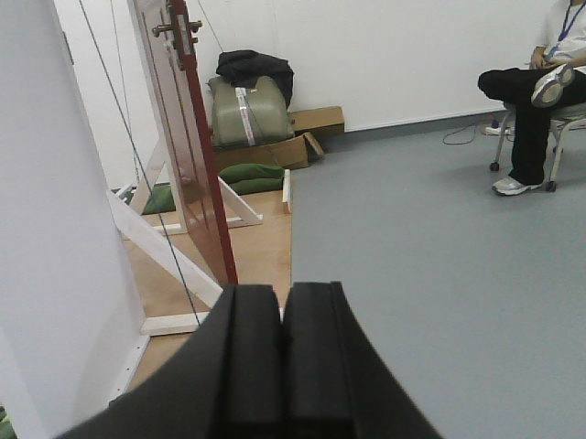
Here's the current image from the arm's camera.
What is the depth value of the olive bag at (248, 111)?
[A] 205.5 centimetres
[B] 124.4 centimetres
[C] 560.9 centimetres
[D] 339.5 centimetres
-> D
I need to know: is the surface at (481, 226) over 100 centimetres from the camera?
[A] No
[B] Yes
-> B
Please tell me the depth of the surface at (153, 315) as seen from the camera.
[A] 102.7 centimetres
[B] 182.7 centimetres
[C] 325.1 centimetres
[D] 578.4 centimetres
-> B
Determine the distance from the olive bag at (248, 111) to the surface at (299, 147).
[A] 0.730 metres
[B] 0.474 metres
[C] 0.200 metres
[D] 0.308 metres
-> B
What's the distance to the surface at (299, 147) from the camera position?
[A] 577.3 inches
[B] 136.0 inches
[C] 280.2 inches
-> B
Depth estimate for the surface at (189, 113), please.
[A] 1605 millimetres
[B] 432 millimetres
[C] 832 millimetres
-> A
